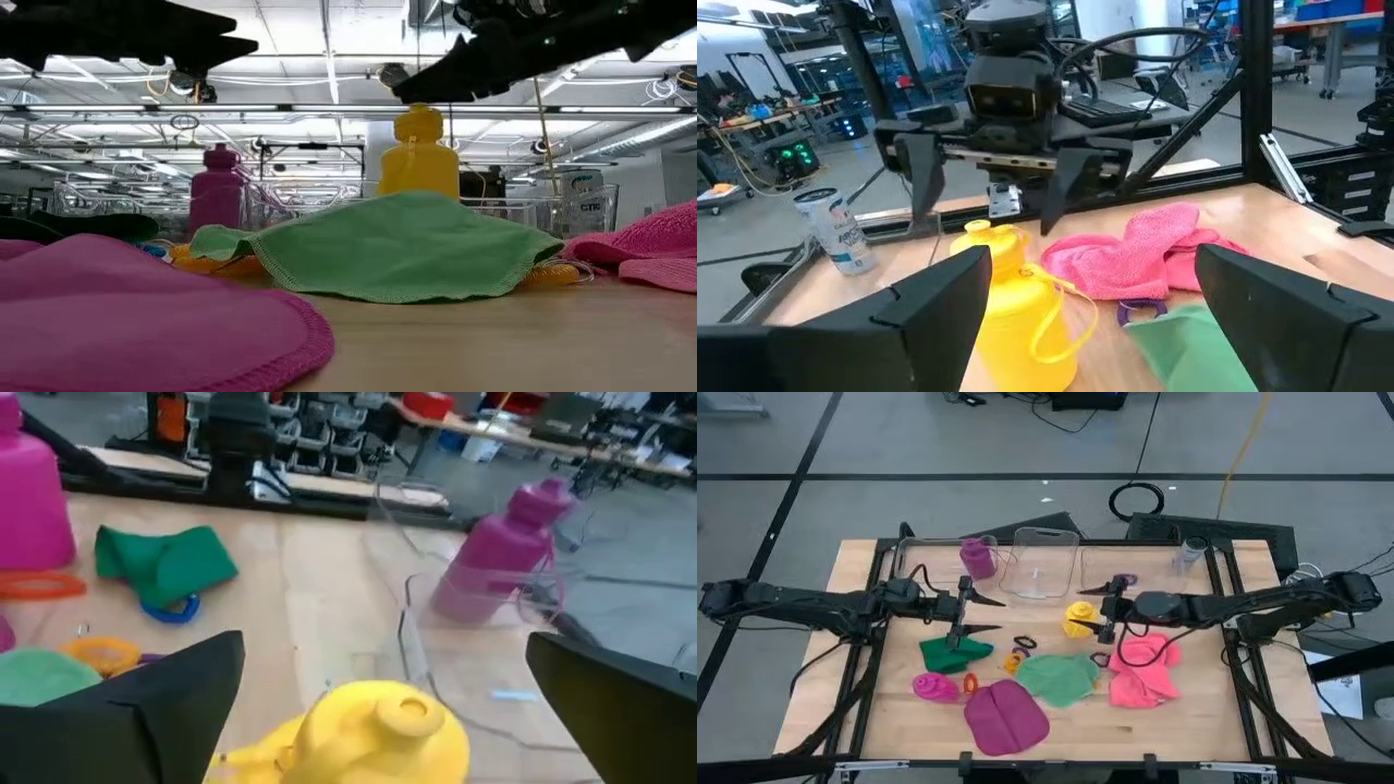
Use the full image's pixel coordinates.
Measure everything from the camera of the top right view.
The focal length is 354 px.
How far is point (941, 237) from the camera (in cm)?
62.1
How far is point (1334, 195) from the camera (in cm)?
58.1
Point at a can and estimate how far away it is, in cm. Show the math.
Position in the image: (840, 231)
Opposite edges: (814, 190), (864, 271)
Span in pixels = sqrt((864 - 814)^2 + (271 - 190)^2) = 95 px
True span ≈ 13.7 cm
Depth = focal length * true span / span in pixels = 354 * 13.7 / 95 = 51.1 cm
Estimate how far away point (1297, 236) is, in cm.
43.4
